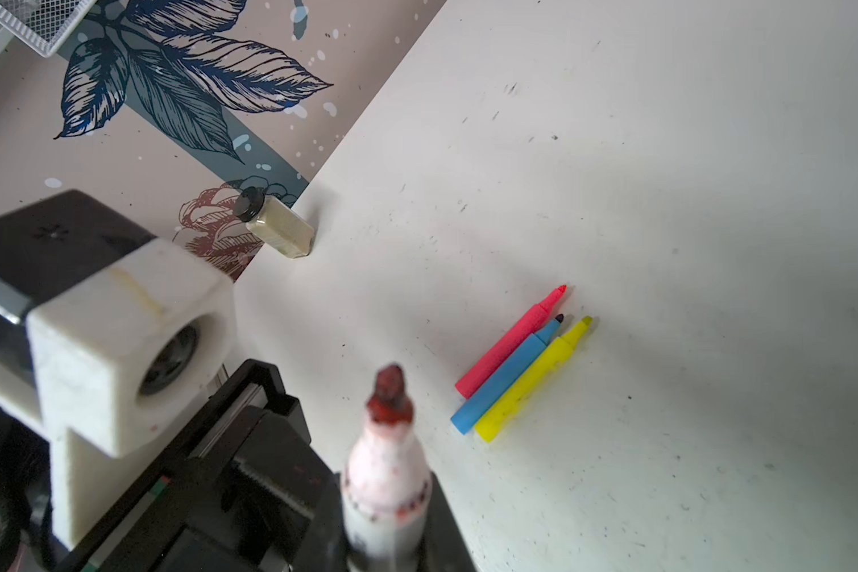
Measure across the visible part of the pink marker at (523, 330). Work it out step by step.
Actual size ~ 11.7 cm
Edge pixels: (461, 393), (566, 288)
Apparent size = sqrt((566 - 461)**2 + (393 - 288)**2) = 148 px
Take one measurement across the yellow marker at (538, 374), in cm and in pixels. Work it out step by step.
Actual size ~ 11.9 cm
Edge pixels: (480, 436), (591, 318)
Apparent size = sqrt((591 - 480)**2 + (436 - 318)**2) = 162 px
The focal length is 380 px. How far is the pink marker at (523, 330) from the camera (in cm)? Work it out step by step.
Depth = focal length * actual size / apparent size = 380 * 11.7 / 148 = 30.0 cm
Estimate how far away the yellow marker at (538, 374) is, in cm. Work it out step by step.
Depth = focal length * actual size / apparent size = 380 * 11.9 / 162 = 27.9 cm
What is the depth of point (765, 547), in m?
0.202
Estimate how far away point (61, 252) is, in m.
0.074
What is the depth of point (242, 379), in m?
0.155
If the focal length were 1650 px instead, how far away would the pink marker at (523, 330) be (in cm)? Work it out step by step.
Depth = focal length * actual size / apparent size = 1650 * 11.7 / 148 = 130.4 cm
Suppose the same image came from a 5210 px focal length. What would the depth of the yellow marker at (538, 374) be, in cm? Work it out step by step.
Depth = focal length * actual size / apparent size = 5210 * 11.9 / 162 = 382.7 cm
